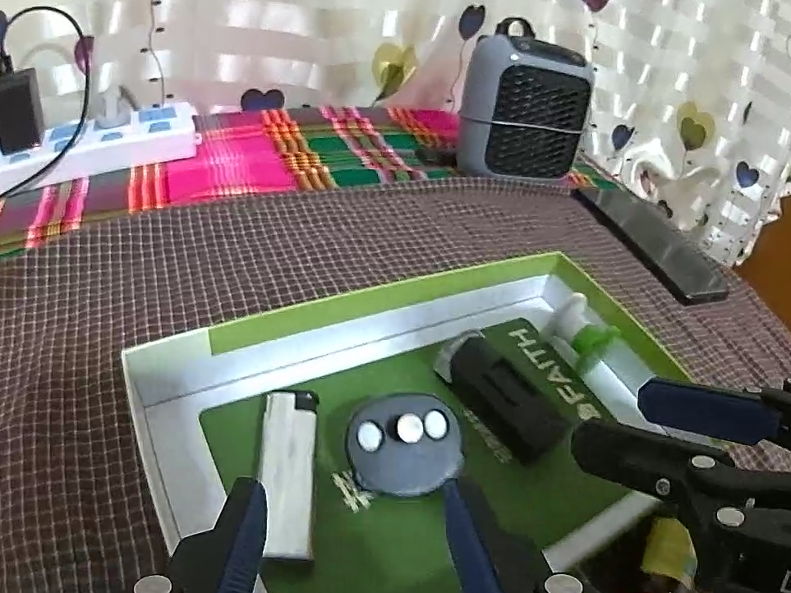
1. Sliding a ruler held flat across the picture from its bottom edge upward, which of the white lighter or the black adapter does the ruler reach first?
the white lighter
2. Suppose the picture is mirrored top-to-bottom. Is the white lighter then to the right or left of the black adapter?
right
3. After a quarter turn clockwise of the image, which of the white lighter or the black adapter lies closer to the right edge?
the black adapter
4. After mirroring the image left-to-right, would the black adapter sit to the right or left of the white lighter?
right
